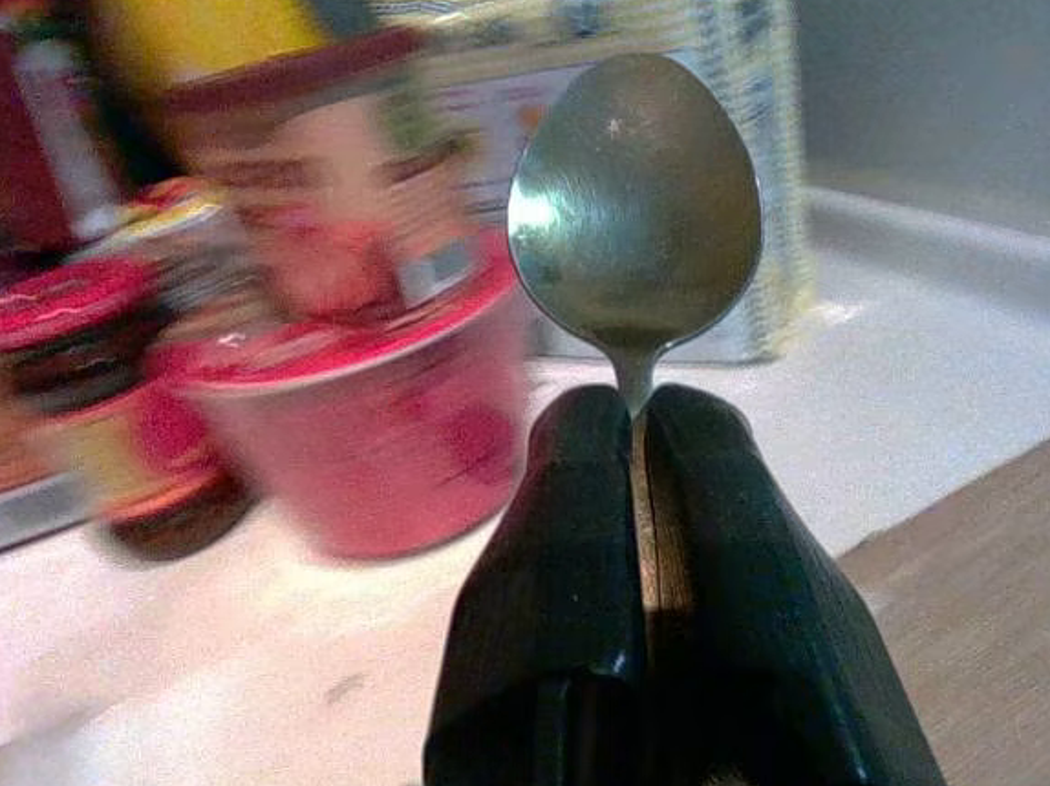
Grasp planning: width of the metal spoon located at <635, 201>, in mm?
45

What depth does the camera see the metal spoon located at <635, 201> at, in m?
0.123

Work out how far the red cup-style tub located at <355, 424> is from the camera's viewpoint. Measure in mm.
232

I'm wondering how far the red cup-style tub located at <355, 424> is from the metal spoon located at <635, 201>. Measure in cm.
14.2

